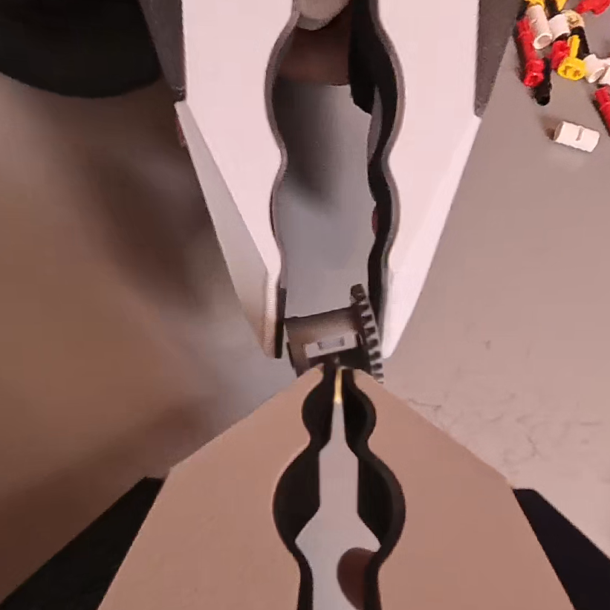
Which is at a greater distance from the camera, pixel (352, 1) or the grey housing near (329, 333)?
Pixel (352, 1) is more distant.
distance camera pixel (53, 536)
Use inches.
It's about 6.7 inches away.
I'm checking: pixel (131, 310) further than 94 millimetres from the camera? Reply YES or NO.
YES
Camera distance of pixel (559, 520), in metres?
Around 0.083 metres.
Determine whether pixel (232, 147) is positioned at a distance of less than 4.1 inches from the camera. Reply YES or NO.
NO
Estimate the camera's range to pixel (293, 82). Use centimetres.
Pixel (293, 82) sits about 25.9 centimetres away.
